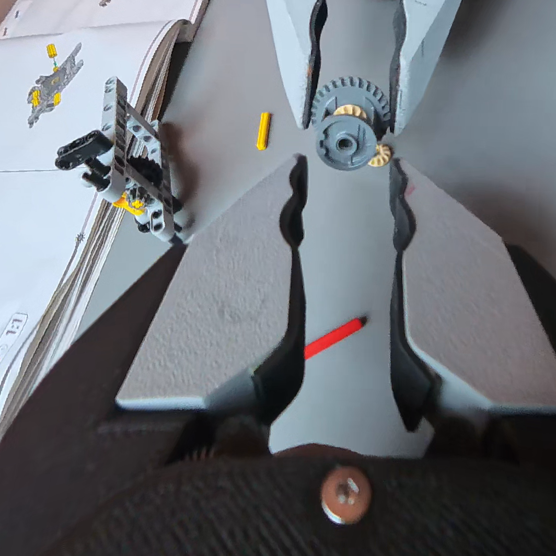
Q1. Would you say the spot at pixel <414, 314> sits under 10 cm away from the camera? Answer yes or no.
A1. yes

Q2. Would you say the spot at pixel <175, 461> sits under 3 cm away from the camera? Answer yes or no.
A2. no

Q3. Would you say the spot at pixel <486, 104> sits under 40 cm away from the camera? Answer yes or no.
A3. yes

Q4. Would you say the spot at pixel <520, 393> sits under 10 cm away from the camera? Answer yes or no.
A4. yes

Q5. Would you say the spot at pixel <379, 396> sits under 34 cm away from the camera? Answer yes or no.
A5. yes

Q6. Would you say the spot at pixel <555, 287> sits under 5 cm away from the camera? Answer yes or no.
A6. no

